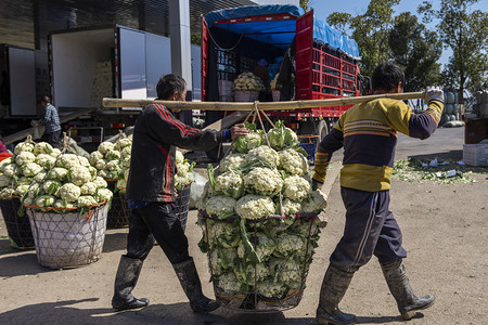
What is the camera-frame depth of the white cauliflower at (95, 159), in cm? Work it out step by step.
Edges: (90, 164), (102, 154)
Real size parallel to the image plane: about 22.4 cm
Size in the image = sqrt((102 - 90)^2 + (164 - 154)^2) = 16 px
Focal length: about 440 px
Depth = focal length * real size / size in the image = 440 * 22.4 / 16 = 616.0 cm
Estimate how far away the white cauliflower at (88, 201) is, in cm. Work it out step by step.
Edges: (77, 202), (96, 201)
Real size parallel to the image plane: about 21.6 cm
Size in the image = sqrt((96 - 77)^2 + (202 - 201)^2) = 19 px
Depth = focal length * real size / size in the image = 440 * 21.6 / 19 = 500.2 cm
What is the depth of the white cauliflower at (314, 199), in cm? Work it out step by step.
Edges: (302, 205), (327, 204)
Real size parallel to the image plane: about 19.5 cm
Size in the image = sqrt((327 - 302)^2 + (205 - 204)^2) = 25 px
Depth = focal length * real size / size in the image = 440 * 19.5 / 25 = 343.2 cm
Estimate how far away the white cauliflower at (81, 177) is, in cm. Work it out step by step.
Edges: (69, 175), (91, 175)
Real size parallel to the image plane: about 24.8 cm
Size in the image = 91 - 69 = 22 px
Depth = focal length * real size / size in the image = 440 * 24.8 / 22 = 496.0 cm
